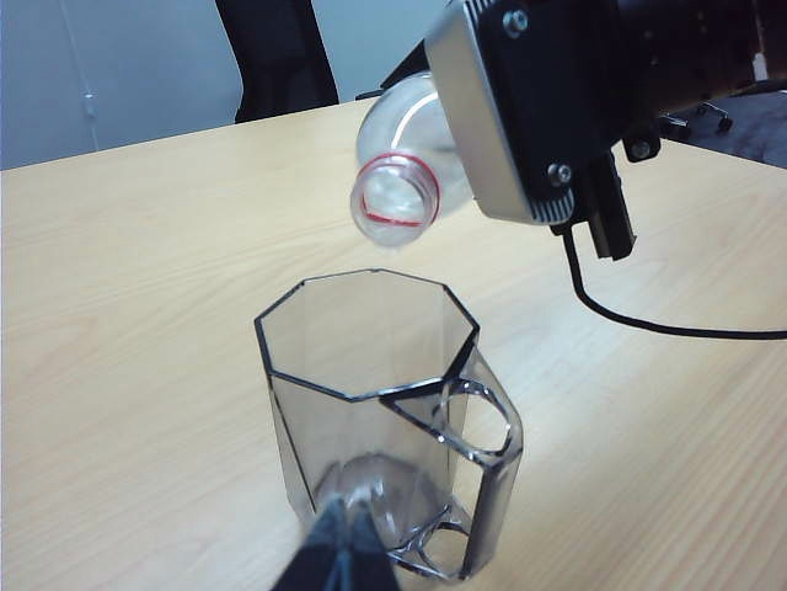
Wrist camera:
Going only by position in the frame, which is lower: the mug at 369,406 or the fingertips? The fingertips
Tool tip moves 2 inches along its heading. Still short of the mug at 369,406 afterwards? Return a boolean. True
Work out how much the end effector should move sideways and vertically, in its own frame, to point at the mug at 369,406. 0.1 inches left / 1.4 inches down
